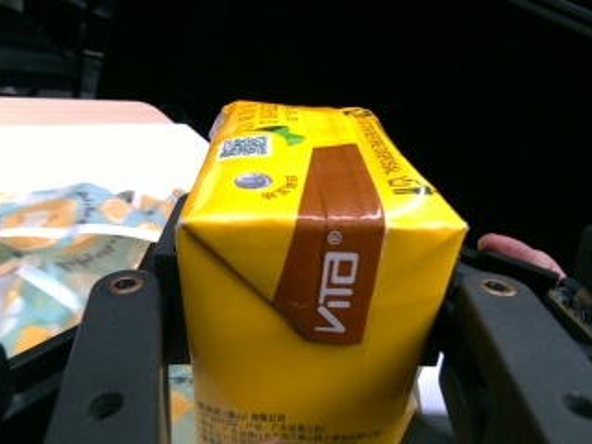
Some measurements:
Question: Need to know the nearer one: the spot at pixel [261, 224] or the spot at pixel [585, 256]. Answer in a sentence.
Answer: The spot at pixel [261, 224] is closest.

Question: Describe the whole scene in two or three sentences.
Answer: A yellow carton with a brown panel reading "VITA" stands between the dark jaws of a gripper. To the left is a pale blue patterned material with orange fruit-like prints, near a white surface and a pinkish edge. The background is mostly dark, and what looks like part of a finger shows on the right.

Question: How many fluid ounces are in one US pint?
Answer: 16 US fluid ounces

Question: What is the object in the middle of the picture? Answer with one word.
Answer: Carton

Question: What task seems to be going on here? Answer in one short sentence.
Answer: A gripper seems to be grasping or holding a yellow drink carton.

